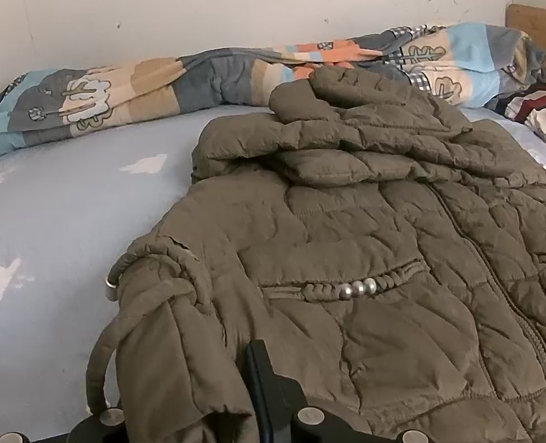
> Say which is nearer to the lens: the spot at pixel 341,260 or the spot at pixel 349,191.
The spot at pixel 341,260.
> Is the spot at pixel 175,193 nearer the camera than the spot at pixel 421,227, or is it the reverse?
The spot at pixel 421,227.
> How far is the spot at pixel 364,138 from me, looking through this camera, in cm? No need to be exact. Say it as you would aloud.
Thirty-five centimetres.
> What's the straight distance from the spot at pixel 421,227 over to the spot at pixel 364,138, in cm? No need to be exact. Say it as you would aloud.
Twelve centimetres.
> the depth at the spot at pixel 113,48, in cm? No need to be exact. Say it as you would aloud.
One hundred five centimetres.
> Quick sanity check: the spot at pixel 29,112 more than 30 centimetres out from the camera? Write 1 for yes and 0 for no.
1
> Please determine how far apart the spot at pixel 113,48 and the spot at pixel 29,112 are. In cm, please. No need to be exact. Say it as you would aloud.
Fifty-four centimetres.
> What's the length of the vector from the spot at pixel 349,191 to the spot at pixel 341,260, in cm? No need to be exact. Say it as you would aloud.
Ten centimetres.
